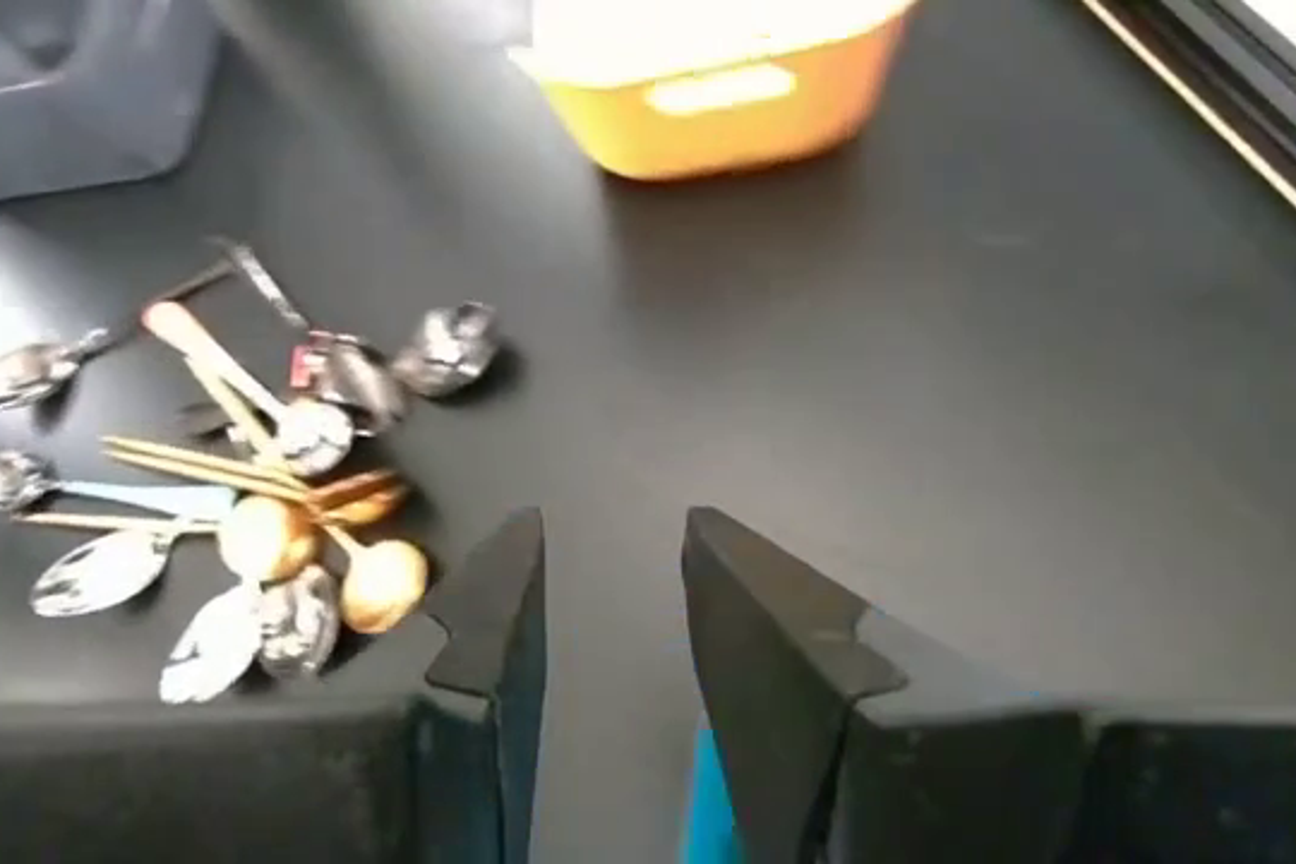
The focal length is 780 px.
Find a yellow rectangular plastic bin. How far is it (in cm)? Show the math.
Pixel: (766, 97)
Endpoints: (562, 119), (888, 64)
Span in the image = sqrt((888 - 562)^2 + (119 - 64)^2) = 331 px
Real span ≈ 13.0 cm
Distance = focal length * real span / span in the image = 780 * 13.0 / 331 = 30.6 cm
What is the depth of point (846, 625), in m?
0.07
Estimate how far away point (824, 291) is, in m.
0.33
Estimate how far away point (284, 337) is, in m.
0.40
